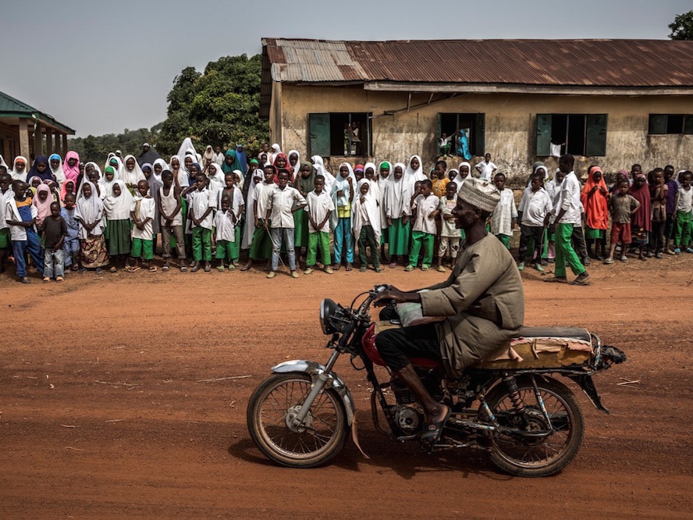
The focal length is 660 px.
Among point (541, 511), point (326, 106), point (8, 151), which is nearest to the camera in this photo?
point (541, 511)

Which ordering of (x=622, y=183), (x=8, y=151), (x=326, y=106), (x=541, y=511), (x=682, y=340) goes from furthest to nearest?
(x=8, y=151)
(x=326, y=106)
(x=622, y=183)
(x=682, y=340)
(x=541, y=511)

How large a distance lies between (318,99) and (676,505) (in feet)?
45.6

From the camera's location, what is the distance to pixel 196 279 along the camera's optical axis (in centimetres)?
1110

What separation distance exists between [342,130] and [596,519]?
16.9 m

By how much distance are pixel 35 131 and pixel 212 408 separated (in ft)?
58.6

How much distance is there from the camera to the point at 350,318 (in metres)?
4.28

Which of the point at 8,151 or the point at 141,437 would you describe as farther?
the point at 8,151

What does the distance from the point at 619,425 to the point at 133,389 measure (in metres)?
4.13

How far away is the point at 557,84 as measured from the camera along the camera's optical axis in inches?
663

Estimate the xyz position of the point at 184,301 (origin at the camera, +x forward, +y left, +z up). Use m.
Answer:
(9.48, 2.35, -0.61)

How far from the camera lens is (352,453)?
15.4ft

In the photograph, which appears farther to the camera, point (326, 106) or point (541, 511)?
point (326, 106)

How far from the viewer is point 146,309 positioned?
9001 mm

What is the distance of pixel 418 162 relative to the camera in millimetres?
12765

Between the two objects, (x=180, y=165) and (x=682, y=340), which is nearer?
(x=682, y=340)

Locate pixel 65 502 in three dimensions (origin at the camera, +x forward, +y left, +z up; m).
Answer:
(3.91, 1.68, -1.46)

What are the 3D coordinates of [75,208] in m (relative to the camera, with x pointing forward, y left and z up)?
(11.42, 4.75, 0.90)

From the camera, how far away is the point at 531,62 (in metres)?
18.5

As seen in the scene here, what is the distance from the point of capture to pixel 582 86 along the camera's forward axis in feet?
55.6

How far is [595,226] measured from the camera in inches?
499

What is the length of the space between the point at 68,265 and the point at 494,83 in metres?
10.9

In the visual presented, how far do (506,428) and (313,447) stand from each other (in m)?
1.37
